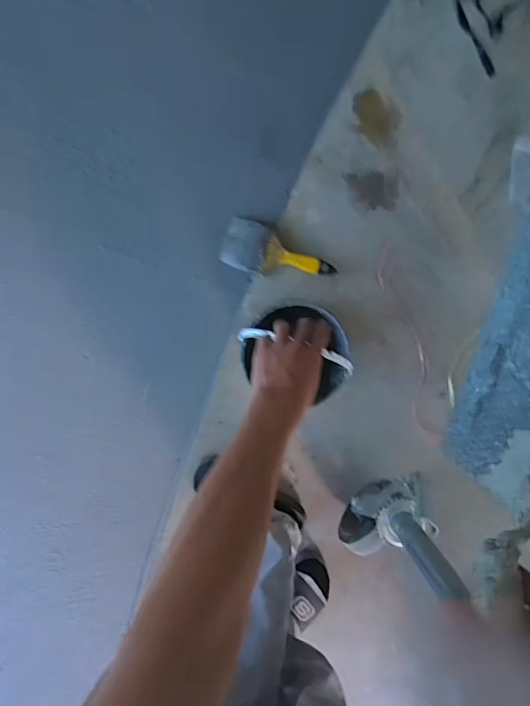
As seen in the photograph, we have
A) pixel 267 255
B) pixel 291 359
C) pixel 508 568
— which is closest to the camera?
pixel 508 568

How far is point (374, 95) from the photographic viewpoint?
84.3 cm

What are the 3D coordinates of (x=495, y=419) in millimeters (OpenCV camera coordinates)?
(169, 49, 321)

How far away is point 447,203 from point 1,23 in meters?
0.895

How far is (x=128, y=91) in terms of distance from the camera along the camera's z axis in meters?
0.838

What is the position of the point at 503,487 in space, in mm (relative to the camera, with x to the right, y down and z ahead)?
(176, 99, 323)

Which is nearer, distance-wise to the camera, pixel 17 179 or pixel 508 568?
pixel 508 568

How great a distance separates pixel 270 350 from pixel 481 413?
0.245m

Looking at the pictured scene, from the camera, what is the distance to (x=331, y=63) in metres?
0.877

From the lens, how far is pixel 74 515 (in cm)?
87.6

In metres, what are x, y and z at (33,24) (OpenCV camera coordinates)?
(-0.421, -0.597, 0.796)

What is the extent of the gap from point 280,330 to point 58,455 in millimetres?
585

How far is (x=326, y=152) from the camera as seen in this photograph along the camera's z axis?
0.842 meters

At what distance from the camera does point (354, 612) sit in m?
0.875

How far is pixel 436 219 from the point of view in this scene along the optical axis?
872mm

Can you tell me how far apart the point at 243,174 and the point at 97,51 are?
1.124 ft

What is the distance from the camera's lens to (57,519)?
2.886 feet

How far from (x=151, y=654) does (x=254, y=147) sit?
843 mm

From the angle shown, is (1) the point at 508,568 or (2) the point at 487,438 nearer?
(1) the point at 508,568

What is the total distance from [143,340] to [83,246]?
210mm

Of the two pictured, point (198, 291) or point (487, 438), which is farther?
point (198, 291)

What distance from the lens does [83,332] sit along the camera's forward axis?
2.757ft

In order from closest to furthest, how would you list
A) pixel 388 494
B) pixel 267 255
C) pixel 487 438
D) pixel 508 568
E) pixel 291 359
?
1. pixel 508 568
2. pixel 487 438
3. pixel 291 359
4. pixel 388 494
5. pixel 267 255
